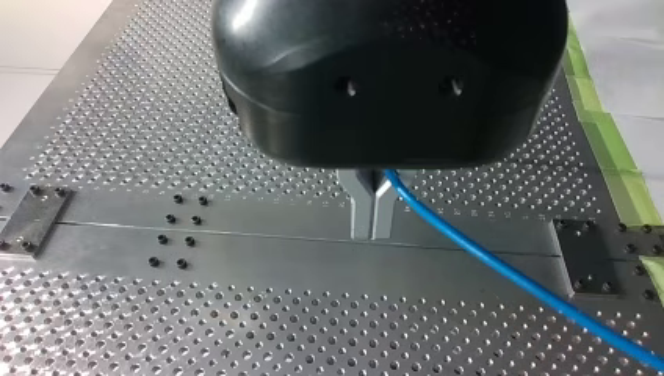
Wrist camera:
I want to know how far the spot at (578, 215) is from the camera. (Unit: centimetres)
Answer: 57.4 centimetres
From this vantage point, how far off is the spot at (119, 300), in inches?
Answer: 19.1 inches
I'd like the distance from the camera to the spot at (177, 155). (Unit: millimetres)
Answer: 625 millimetres
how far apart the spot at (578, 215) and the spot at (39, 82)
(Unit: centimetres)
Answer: 79.0 centimetres
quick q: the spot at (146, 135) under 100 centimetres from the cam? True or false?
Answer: true
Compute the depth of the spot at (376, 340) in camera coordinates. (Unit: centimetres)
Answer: 46.5 centimetres
